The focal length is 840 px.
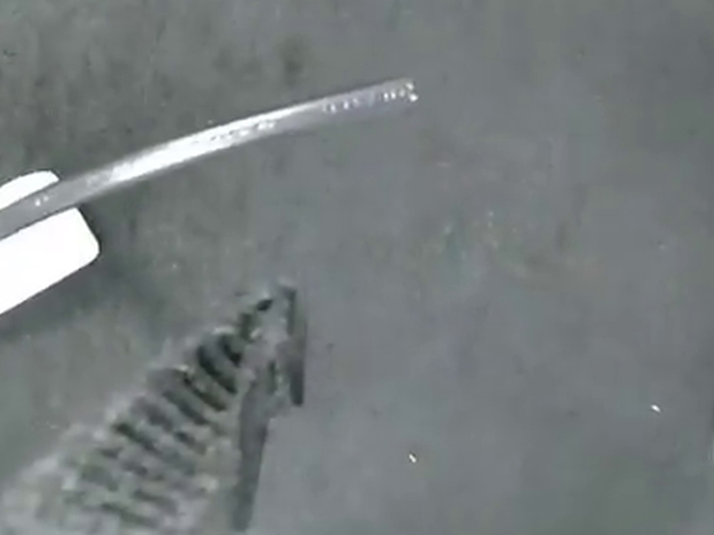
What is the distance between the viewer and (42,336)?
264 mm

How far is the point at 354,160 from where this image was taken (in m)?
0.257

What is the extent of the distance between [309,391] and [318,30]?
11.0 cm

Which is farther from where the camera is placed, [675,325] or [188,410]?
[675,325]

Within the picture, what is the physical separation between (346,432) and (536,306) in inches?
2.79

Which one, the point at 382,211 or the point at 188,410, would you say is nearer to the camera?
the point at 188,410

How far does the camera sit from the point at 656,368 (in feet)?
0.869

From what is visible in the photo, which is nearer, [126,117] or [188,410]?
[188,410]

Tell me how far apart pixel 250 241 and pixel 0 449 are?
9.9cm

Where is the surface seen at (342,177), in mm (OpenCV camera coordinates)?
(-4, -28, 257)

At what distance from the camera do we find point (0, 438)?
0.269 m

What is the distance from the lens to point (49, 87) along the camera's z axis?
254mm

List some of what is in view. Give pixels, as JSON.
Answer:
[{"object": "short wire", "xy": [183, 151]}]

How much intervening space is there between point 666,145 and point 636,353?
66 mm

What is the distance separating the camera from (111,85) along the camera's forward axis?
0.254 metres

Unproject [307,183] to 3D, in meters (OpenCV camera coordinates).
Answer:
(-0.015, -0.026, 0.258)

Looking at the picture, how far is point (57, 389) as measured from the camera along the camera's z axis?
0.267 metres

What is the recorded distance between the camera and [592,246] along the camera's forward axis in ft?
0.853
